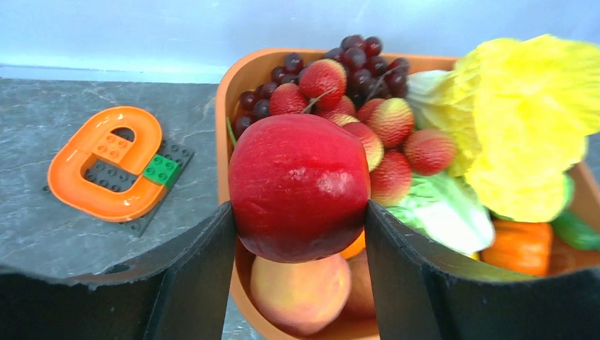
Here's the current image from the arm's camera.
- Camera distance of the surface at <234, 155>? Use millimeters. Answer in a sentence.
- The surface at <234, 155> has a depth from the camera of 134 mm.
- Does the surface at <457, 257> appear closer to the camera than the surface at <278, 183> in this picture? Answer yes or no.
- yes
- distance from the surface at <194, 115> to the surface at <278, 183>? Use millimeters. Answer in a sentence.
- Taking depth into account, the surface at <194, 115> and the surface at <278, 183> are 371 mm apart.
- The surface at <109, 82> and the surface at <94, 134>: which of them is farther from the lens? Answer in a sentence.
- Depth comparison of the surface at <109, 82> and the surface at <94, 134>: the farther is the surface at <109, 82>.
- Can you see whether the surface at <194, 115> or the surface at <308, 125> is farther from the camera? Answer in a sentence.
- Checking the surface at <194, 115> against the surface at <308, 125>, the farther from the camera turns out to be the surface at <194, 115>.
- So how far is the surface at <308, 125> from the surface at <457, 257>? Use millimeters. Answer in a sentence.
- The vector from the surface at <308, 125> to the surface at <457, 257> has a length of 76 mm.
